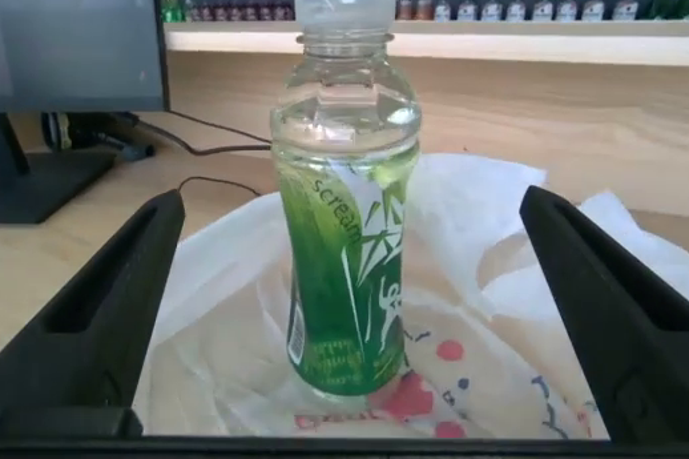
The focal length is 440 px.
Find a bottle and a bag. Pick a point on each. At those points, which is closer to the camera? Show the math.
Bottle: pixel (346, 246), depth ≈ 18.3 cm
Bag: pixel (500, 233), depth ≈ 21.5 cm
Compare the depths: 18.3 < 21.5
Closer to the camera: bottle
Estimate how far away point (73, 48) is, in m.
0.42
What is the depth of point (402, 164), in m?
0.17
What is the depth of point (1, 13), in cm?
42.4
